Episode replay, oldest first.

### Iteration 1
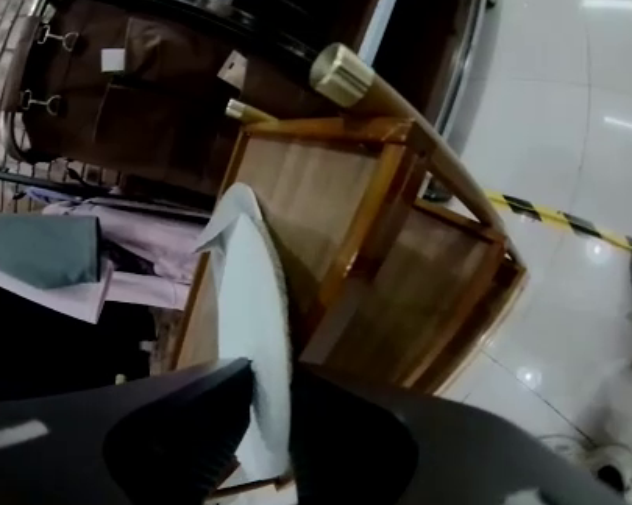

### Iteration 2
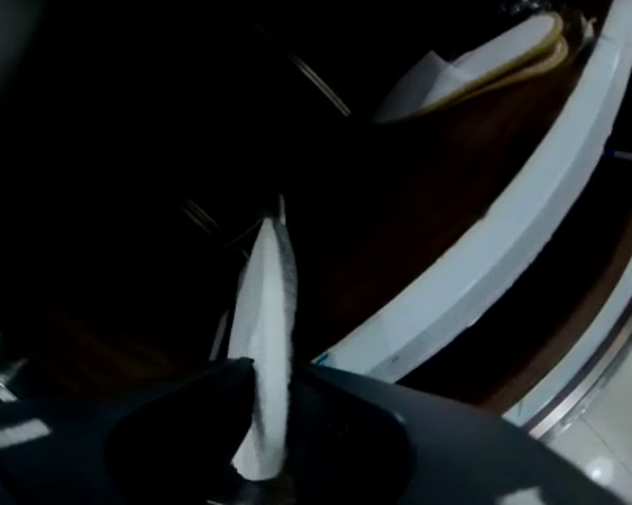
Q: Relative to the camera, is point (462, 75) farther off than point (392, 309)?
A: yes
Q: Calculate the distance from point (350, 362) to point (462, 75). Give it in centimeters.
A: 27.7
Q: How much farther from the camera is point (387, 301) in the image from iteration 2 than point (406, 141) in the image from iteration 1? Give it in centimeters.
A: 3.4
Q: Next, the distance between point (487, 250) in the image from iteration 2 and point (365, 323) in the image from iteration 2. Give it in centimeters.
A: 7.0
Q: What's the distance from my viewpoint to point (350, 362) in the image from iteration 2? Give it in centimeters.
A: 11.5
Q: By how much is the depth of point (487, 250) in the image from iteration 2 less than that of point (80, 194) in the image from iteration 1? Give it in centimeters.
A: 26.7
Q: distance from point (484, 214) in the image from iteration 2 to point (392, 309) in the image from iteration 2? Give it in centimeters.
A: 7.0
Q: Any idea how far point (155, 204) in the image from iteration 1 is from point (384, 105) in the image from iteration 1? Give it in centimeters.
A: 53.2
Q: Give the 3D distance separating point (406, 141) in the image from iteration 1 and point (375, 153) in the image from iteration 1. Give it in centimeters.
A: 3.0
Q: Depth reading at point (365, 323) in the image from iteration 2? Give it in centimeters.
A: 12.4
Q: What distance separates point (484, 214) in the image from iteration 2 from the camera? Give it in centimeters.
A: 11.5
